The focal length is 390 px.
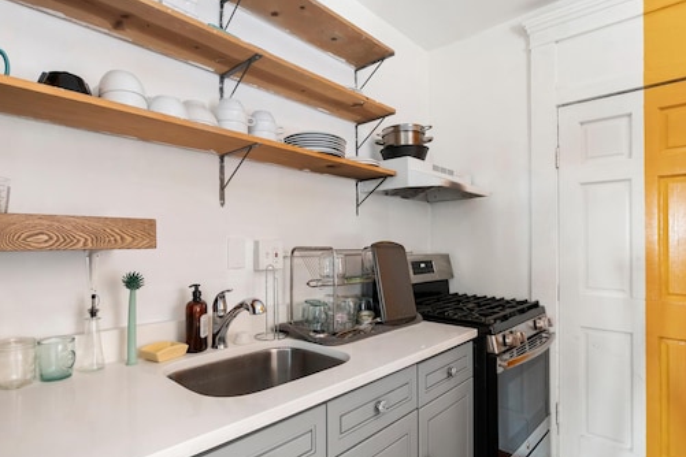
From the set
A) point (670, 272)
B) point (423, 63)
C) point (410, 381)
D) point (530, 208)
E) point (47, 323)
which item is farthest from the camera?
point (423, 63)

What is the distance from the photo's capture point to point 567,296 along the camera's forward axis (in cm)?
225

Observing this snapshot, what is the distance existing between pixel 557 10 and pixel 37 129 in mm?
2607

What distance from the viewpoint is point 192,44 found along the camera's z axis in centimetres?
138

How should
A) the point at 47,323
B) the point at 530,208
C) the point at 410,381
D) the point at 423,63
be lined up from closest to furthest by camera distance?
1. the point at 47,323
2. the point at 410,381
3. the point at 530,208
4. the point at 423,63

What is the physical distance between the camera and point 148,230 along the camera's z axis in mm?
1138

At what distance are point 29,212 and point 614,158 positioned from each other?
2606 millimetres

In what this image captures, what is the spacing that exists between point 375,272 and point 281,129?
0.81 metres

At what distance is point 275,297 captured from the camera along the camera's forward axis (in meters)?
1.77

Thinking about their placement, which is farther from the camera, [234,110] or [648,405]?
[648,405]

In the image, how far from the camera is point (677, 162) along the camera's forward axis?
1975 millimetres

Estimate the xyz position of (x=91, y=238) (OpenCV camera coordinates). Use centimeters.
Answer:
(-68, 3, 102)

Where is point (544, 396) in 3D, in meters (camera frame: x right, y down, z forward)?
(1.13, 0.95, 2.19)

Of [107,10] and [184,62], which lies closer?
[107,10]

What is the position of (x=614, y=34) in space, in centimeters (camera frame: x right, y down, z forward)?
(145, -103, 218)

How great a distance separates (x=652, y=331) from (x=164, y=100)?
244cm

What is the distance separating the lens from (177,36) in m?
1.33

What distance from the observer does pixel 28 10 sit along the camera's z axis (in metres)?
1.13

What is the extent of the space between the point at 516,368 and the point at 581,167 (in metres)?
1.18

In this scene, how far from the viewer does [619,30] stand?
7.10 feet

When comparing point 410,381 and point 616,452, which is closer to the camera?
point 410,381

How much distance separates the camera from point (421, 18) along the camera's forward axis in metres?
2.49

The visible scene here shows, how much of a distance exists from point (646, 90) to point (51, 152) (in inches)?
104
